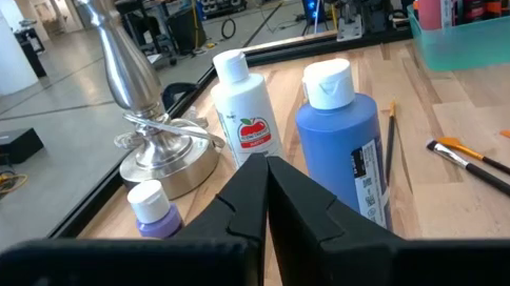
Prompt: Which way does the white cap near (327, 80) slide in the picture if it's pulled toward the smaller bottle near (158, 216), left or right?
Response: left

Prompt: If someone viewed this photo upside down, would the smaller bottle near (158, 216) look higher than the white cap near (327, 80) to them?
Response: yes

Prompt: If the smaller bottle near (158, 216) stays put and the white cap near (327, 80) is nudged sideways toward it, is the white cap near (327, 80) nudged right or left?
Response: left

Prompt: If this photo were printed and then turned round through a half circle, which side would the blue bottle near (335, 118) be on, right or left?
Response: left

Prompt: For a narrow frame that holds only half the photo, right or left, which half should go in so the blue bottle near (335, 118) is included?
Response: right

